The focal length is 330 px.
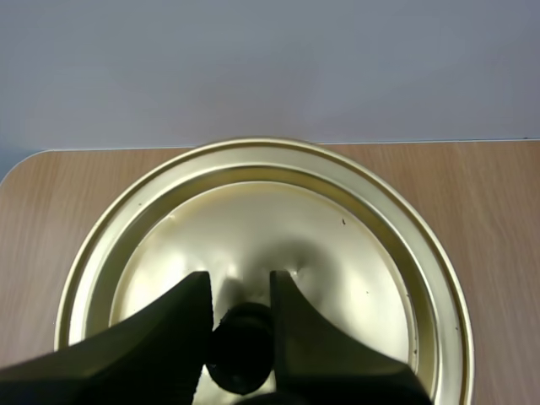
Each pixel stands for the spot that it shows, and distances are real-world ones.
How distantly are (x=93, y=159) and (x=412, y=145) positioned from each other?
0.293m

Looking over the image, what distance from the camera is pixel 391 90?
22.0cm

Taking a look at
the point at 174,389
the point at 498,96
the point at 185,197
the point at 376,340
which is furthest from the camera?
the point at 498,96

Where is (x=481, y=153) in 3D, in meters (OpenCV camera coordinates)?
(0.175, -0.042, 0.277)

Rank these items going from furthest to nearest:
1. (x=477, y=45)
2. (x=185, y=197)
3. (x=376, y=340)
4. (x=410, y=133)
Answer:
(x=410, y=133) → (x=477, y=45) → (x=185, y=197) → (x=376, y=340)

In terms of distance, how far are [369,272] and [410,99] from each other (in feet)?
0.480

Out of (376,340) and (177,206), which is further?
(177,206)

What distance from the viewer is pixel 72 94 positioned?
0.758 ft

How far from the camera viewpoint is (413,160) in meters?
0.280

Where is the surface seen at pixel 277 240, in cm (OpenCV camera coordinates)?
(0.0, 1.8, 14.9)

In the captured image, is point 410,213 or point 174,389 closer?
point 174,389

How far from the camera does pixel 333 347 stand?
63 mm

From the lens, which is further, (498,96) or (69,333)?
(498,96)

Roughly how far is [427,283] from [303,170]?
0.068 metres

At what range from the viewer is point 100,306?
0.143 m

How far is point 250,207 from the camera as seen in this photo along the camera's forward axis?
15.2 cm

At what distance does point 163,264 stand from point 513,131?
0.942 feet

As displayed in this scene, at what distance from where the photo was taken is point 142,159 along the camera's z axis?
1.001ft

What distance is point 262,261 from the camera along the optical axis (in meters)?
0.148

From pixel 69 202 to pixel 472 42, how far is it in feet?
1.090

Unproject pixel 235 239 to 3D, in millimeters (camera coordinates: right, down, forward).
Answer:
(-18, 17, 151)

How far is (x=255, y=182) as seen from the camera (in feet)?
0.505

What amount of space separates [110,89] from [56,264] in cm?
16.2
